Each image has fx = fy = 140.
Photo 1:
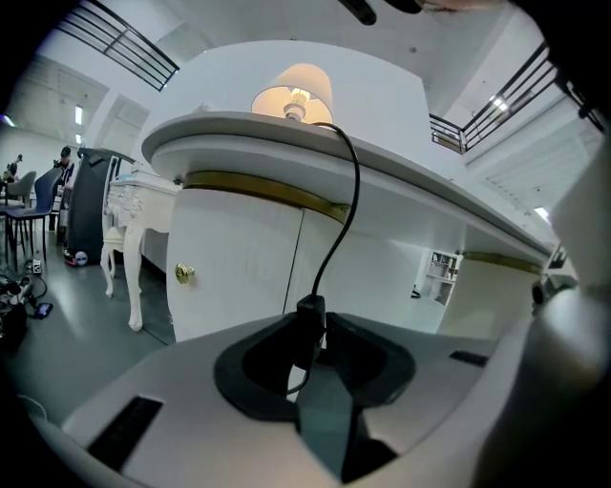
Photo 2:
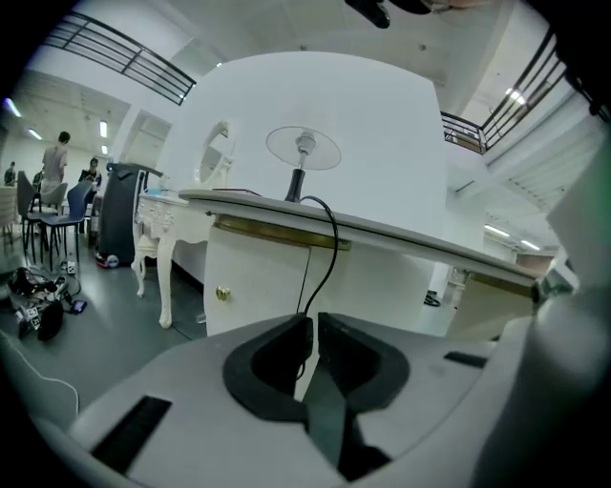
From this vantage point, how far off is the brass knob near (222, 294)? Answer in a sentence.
The brass knob near (222, 294) sits 22.6 cm from the camera.
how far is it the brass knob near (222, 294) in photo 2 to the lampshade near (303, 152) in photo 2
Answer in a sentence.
The brass knob near (222, 294) in photo 2 and the lampshade near (303, 152) in photo 2 are 39.5 cm apart.
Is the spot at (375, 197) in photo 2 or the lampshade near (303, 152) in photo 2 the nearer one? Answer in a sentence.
Of the spot at (375, 197) in photo 2 and the lampshade near (303, 152) in photo 2, the one in front from the camera's view is the lampshade near (303, 152) in photo 2.
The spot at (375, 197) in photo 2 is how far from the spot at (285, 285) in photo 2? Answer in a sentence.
The direct distance between the spot at (285, 285) in photo 2 and the spot at (375, 197) in photo 2 works out to 62.7 cm.
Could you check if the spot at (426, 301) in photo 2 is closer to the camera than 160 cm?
No
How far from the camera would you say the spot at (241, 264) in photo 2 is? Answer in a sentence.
The z-distance from the camera to the spot at (241, 264) in photo 2 is 23.5 cm.
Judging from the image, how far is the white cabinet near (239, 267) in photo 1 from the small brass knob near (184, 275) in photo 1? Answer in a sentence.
The distance separating the white cabinet near (239, 267) in photo 1 and the small brass knob near (184, 275) in photo 1 is roughly 7.4 cm.
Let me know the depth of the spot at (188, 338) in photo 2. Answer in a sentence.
The estimated depth of the spot at (188, 338) in photo 2 from the camera is 60.2 cm.
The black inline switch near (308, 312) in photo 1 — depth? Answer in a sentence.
The estimated depth of the black inline switch near (308, 312) in photo 1 from the camera is 10.0 cm.
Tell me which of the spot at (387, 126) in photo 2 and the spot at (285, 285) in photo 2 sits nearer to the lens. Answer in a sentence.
The nearer to the camera, of the spot at (387, 126) in photo 2 and the spot at (285, 285) in photo 2, is the spot at (285, 285) in photo 2.
